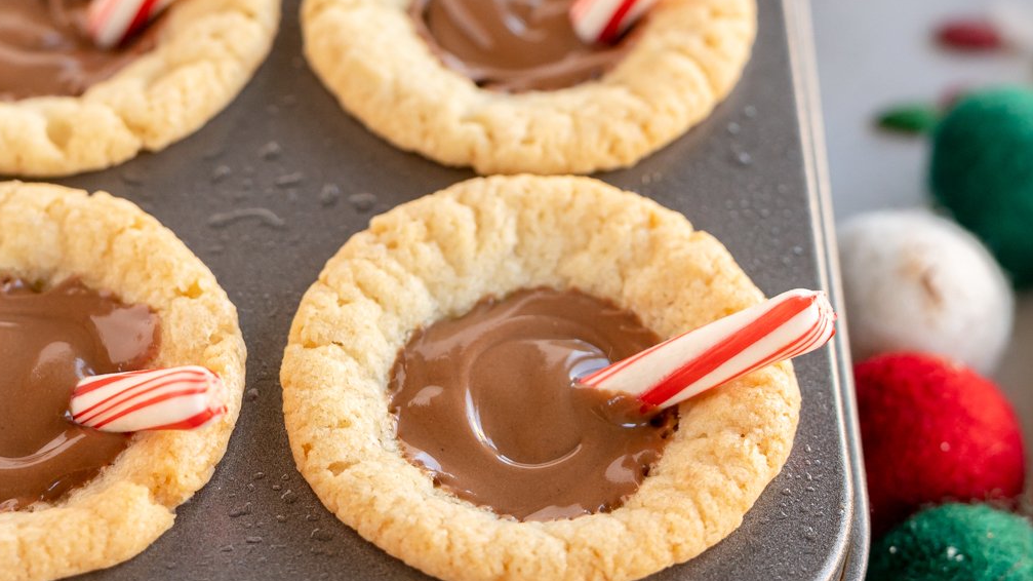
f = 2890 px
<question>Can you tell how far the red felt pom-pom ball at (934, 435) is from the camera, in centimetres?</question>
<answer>Roughly 28.8 cm.</answer>
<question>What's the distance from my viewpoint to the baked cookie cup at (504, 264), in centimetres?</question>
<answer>Roughly 28.5 cm.</answer>
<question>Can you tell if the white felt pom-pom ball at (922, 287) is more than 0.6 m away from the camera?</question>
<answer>No.</answer>
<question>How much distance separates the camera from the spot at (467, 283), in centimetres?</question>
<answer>Roughly 28.4 cm.</answer>
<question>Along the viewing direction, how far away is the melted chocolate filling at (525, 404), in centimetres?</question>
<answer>Roughly 27.3 cm.</answer>
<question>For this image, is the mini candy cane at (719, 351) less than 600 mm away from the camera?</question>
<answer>Yes.</answer>
